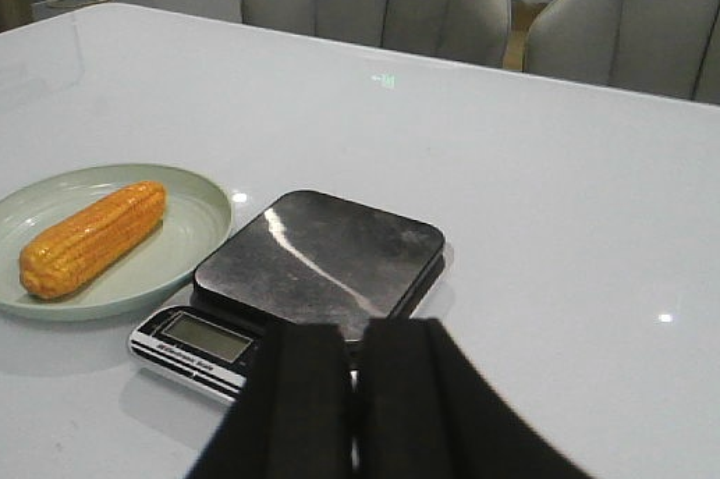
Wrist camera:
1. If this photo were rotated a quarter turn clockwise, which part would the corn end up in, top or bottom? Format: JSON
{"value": "top"}
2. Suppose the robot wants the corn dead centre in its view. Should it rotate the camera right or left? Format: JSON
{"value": "left"}
